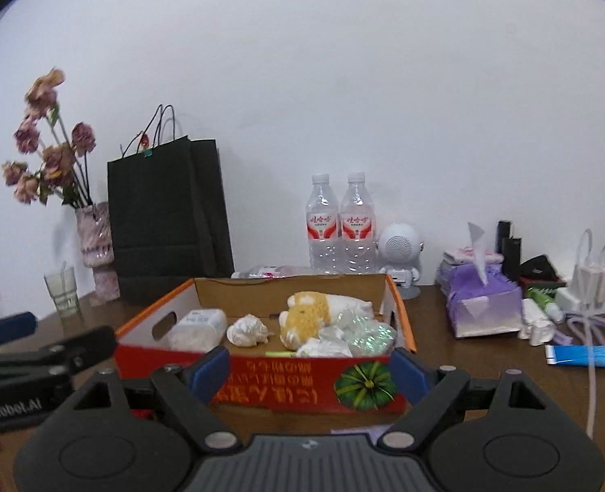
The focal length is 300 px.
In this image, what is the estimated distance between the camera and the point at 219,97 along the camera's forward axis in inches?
22.98

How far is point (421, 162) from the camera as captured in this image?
535 millimetres

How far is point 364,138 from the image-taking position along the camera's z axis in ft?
1.796

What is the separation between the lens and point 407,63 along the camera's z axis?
49.4cm

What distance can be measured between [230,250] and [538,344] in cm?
60.0

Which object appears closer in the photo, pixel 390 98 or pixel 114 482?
pixel 114 482

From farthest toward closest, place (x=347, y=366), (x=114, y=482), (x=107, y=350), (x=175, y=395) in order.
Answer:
(x=347, y=366) → (x=107, y=350) → (x=175, y=395) → (x=114, y=482)

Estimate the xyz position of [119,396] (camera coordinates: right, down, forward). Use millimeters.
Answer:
(-51, 39, 64)

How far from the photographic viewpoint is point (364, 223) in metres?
0.524

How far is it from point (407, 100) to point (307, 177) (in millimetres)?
252

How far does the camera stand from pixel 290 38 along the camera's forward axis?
1.726 ft

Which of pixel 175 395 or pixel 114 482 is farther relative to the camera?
pixel 175 395

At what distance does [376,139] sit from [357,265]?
9.60 inches

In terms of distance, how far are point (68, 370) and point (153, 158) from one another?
1.685 ft

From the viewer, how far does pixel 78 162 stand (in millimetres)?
520

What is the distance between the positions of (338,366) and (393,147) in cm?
44.3

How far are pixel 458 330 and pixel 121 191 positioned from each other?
67.3 cm

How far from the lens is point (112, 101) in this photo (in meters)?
0.636

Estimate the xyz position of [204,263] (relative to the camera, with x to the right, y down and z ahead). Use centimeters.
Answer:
(-18.1, 2.9, 54.1)

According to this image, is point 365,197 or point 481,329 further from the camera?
point 365,197

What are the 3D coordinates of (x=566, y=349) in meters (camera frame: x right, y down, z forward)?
(0.345, 0.122, 0.262)

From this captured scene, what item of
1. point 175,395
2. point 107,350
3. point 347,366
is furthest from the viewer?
point 347,366

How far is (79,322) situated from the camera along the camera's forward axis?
512 millimetres
